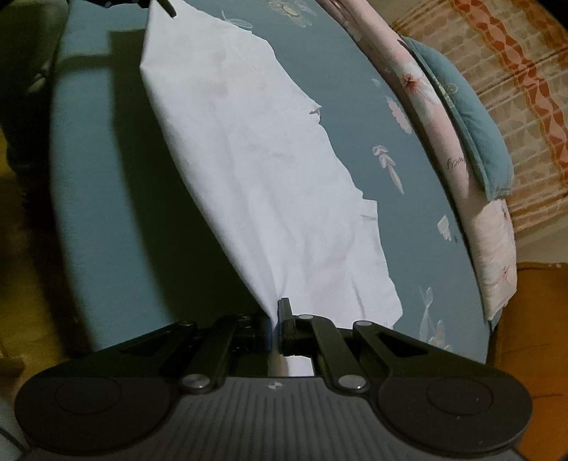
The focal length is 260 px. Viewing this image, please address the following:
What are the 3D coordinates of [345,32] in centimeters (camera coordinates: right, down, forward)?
(29.8, -88.3, 81.9)

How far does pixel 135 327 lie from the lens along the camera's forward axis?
14.8cm

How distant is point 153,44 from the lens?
0.15 m

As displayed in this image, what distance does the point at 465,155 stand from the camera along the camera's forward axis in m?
0.70

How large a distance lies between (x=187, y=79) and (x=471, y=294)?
0.88 m

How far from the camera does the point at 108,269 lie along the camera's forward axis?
0.15m

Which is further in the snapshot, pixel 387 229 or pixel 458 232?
pixel 458 232

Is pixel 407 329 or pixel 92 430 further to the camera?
pixel 407 329

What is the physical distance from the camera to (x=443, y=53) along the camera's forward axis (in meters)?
1.55

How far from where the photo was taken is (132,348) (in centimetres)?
6.8

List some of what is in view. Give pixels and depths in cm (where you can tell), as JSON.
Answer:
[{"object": "patterned mattress", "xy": [514, 71]}, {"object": "pink pillow", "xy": [426, 88], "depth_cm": 71.6}]

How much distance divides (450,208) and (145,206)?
884mm

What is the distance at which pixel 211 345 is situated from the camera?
76mm

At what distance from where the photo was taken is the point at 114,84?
7.22 inches

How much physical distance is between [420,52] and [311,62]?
2.186 ft

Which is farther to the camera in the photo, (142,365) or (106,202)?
(106,202)

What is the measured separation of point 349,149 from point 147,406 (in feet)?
1.39

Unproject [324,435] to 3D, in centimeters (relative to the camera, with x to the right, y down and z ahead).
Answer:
(0.9, 3.5, 3.9)
